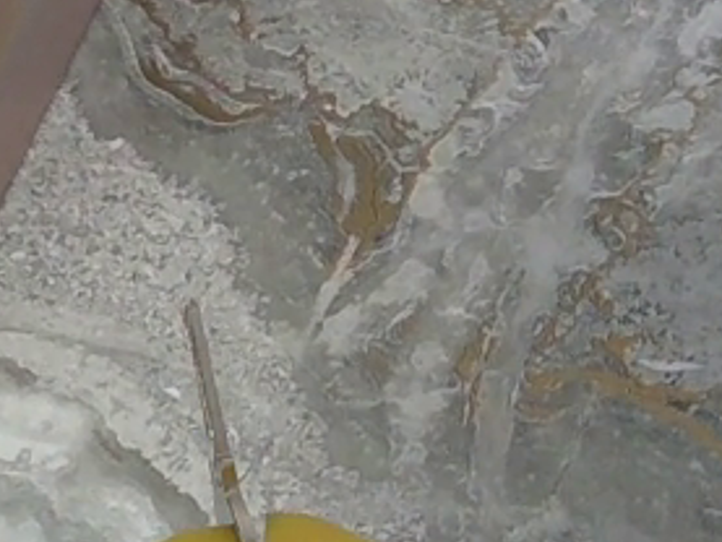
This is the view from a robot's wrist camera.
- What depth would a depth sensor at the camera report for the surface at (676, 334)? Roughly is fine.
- 20 cm
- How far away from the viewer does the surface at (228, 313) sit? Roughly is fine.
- 21 cm
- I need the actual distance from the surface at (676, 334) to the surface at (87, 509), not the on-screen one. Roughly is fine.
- 12 cm
